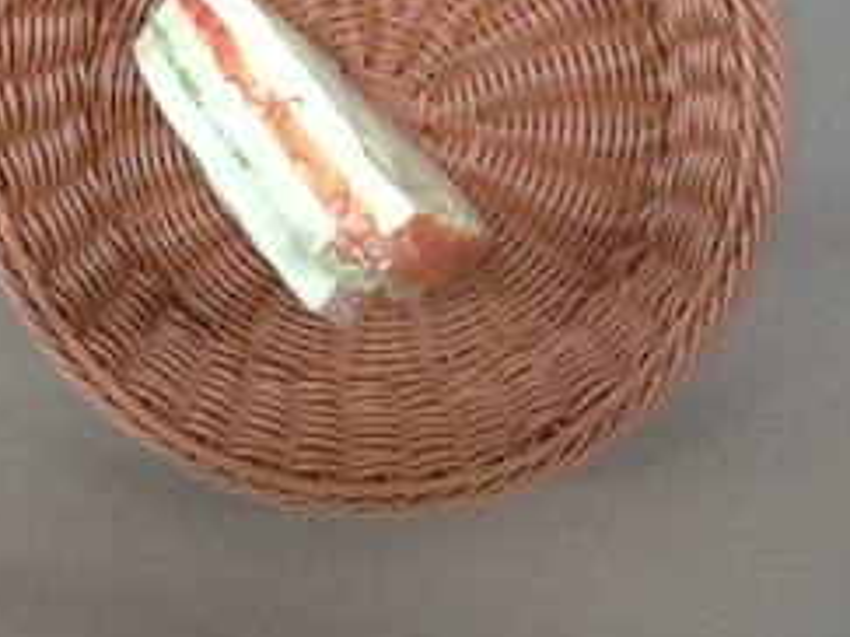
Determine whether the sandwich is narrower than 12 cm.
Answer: Yes
